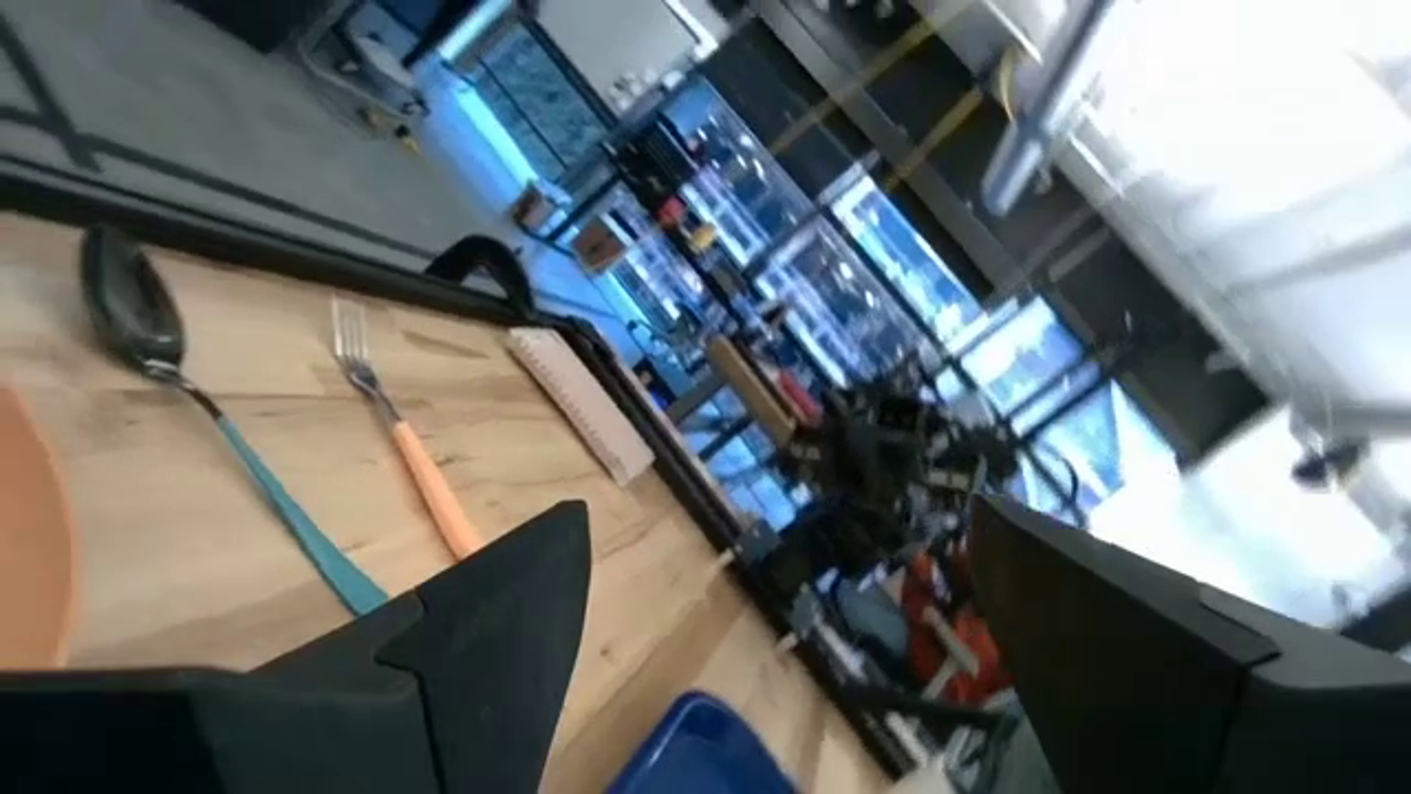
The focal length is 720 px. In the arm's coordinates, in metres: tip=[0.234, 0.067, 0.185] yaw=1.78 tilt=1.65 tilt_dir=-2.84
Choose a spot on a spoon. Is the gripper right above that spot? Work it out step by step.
Spoon: pixel (128, 301)
Where the gripper would land: below the image
Gap right in the image ≈ -0.175 m
Gap up in the image ≈ 0.196 m
Image right, in the arm's axes = (cos(yaw), sin(yaw)) = (cos(1.78), sin(1.78)) = (-0.208, 0.978)
Image up, in the arm's axes = (-sin(yaw), cos(yaw)) = (-0.978, -0.208)
Move = gap right · image right + gap up · image up = -0.175 · (-0.208, 0.978) + 0.196 · (-0.978, -0.208) = (-0.155, -0.212) m
Target = tip + move = (0.234, 0.067) + (-0.155, -0.212) = (0.079, -0.145) m
Distance to move = √((-0.155)² + (-0.212)²) = 0.263 m
Lined up (within 0.02 m)? 0.263 ≥ 0.02, so no
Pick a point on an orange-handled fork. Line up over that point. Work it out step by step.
Orange-handled fork: pixel (349, 323)
Where the gripper would land: below the image
Gap right in the image ≈ -0.149 m
Gap up in the image ≈ 0.367 m
Image right, in the arm's axes = (cos(yaw), sin(yaw)) = (cos(1.78), sin(1.78)) = (-0.208, 0.978)
Image up, in the arm's axes = (-sin(yaw), cos(yaw)) = (-0.978, -0.208)
Move = gap right · image right + gap up · image up = -0.149 · (-0.208, 0.978) + 0.367 · (-0.978, -0.208) = (-0.328, -0.222) m
Target = tip + move = (0.234, 0.067) + (-0.328, -0.222) = (-0.094, -0.155) m
Distance to move = √((-0.328)² + (-0.222)²) = 0.396 m
Lined up to begin with (within 0.02 m)? 0.396 ≥ 0.02, so no
